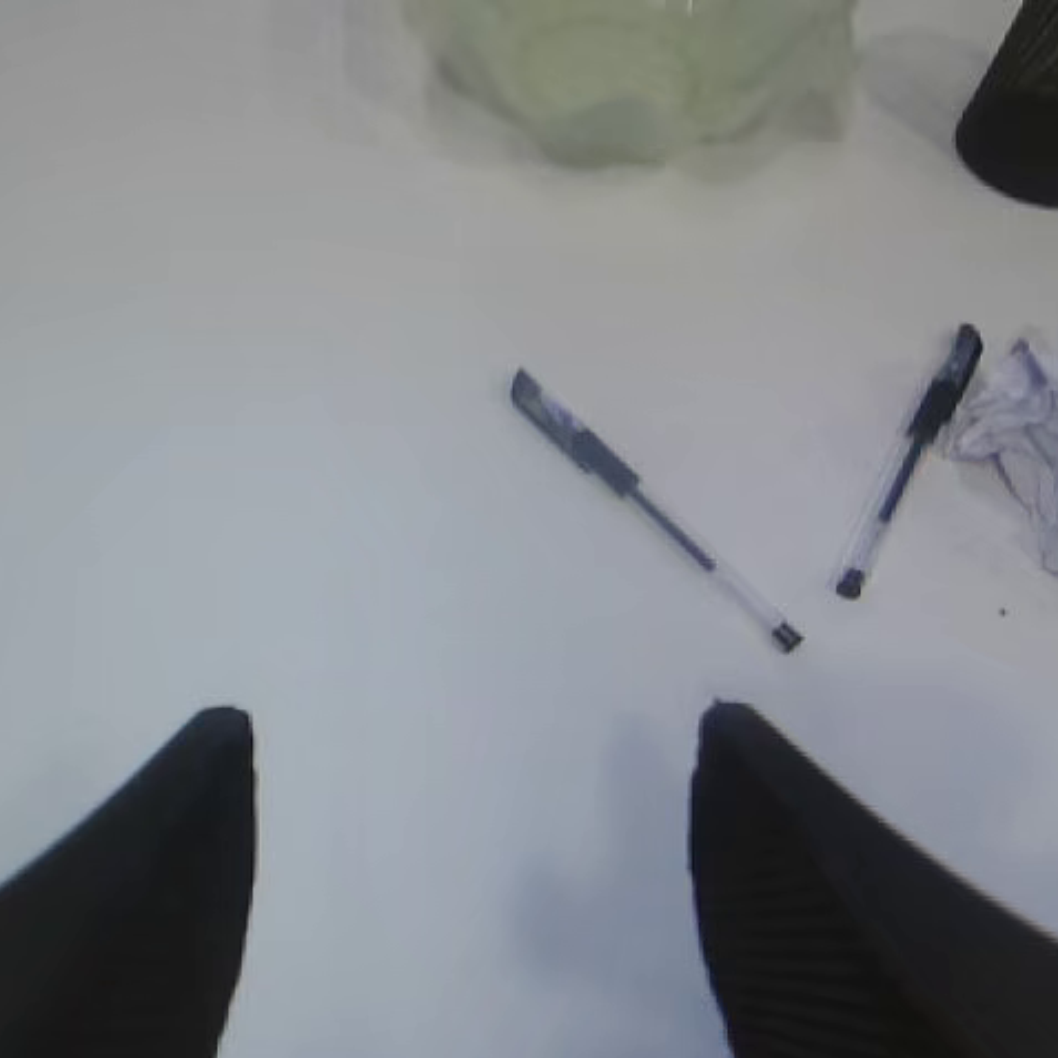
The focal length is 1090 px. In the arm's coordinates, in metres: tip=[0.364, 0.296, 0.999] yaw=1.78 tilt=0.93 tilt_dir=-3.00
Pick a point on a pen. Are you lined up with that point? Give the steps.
Pen: at (548, 415)
Spot straight below the gripper: (391, 1034)
Gap right in the picture ≈ 0.054 m
Gap up in the picture ≈ 0.221 m
Picture right, in the arm's axes = (cos(yaw), sin(yaw)) = (cos(1.78), sin(1.78)) = (-0.208, 0.978)
Picture up, in the arm's axes = (-sin(yaw), cos(yaw)) = (-0.978, -0.208)
Move = gap right × picture right + gap up × picture up = 0.054 × (-0.208, 0.978) + 0.221 × (-0.978, -0.208) = (-0.227, 0.007) m
Goal = tip + move = (0.364, 0.296) + (-0.227, 0.007) = (0.137, 0.303) m
Length of the move = √((-0.227)² + 0.007²) = 0.227 m
Lined up (within 0.02 m)? 0.227 ≥ 0.02, so no
